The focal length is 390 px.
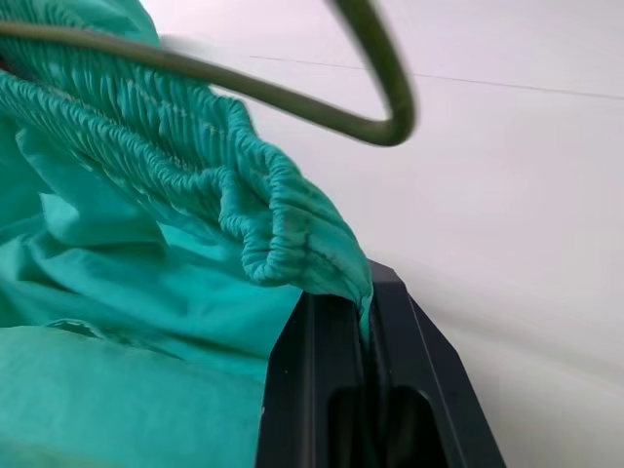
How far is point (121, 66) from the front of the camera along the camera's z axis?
7.2 cm

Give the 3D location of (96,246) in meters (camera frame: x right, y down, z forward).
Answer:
(-0.071, 0.004, 0.127)

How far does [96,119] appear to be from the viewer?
78 mm

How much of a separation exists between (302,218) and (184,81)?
33 millimetres

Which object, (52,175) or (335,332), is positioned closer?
(335,332)

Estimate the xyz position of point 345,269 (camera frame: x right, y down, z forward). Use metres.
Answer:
(0.007, 0.006, 0.069)

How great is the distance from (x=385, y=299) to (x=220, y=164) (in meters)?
0.039

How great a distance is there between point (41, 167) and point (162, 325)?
0.197 feet

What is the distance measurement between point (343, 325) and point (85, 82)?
0.070m

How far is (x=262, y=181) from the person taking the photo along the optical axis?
67 mm

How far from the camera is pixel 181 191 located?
7.6 cm

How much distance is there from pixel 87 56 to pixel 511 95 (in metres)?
0.227

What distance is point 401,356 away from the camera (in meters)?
0.062

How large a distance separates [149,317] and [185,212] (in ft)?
0.151

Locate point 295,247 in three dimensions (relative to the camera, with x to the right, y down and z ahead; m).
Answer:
(-0.002, 0.002, 0.066)

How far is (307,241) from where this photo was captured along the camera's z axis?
0.217 feet

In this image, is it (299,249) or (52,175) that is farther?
(52,175)

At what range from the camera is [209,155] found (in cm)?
7.1

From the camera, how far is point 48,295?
0.124 m

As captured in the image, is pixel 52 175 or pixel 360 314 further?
pixel 52 175

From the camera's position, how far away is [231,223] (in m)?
0.069
